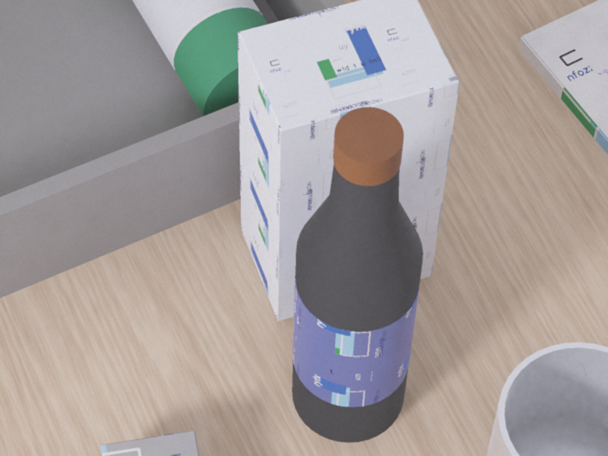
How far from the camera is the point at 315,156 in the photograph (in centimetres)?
88.7

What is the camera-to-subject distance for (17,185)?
104.8 centimetres

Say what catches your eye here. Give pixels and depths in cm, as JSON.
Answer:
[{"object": "bottle", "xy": [356, 287], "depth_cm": 84.4}]

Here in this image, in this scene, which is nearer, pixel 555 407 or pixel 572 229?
pixel 555 407

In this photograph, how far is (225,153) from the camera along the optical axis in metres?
1.006

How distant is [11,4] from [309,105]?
322 millimetres

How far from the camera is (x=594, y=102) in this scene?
3.540 feet

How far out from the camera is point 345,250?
0.833 meters

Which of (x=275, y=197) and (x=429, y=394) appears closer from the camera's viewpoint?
(x=275, y=197)

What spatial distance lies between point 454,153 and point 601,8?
0.138 meters

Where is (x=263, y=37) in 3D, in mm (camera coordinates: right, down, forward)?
(-20, -92, 890)

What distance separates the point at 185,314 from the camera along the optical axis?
1.007 metres

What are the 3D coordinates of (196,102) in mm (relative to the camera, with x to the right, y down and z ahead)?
(-61, -72, 1047)

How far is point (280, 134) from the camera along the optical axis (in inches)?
33.95

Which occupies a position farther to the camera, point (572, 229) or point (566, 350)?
point (572, 229)

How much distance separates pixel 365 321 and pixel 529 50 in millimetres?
303

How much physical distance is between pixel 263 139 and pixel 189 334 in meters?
0.145

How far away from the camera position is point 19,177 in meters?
1.051
